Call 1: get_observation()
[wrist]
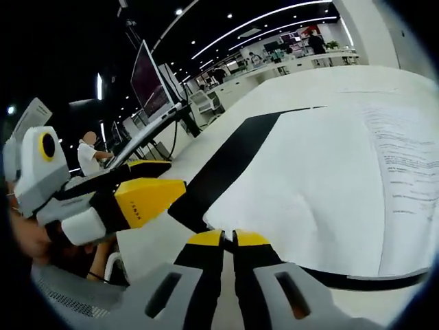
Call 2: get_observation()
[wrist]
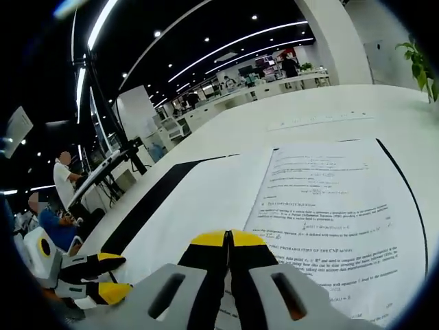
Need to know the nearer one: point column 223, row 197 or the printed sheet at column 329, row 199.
The printed sheet at column 329, row 199, it seems.
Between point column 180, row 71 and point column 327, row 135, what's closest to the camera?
Point column 327, row 135 is closer.
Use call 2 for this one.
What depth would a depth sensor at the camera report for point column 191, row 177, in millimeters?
Maybe 289 millimeters.
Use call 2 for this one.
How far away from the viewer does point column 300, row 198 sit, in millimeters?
Close to 128 millimeters.
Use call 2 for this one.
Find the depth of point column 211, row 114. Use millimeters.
I'd say 2461 millimeters.
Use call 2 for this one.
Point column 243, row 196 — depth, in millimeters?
Its depth is about 169 millimeters.
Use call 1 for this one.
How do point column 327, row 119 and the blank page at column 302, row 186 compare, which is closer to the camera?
It's the blank page at column 302, row 186.
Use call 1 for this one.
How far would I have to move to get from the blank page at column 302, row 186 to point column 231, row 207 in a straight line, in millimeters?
My estimate is 86 millimeters.
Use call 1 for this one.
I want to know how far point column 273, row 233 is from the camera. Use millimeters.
Roughly 119 millimeters.
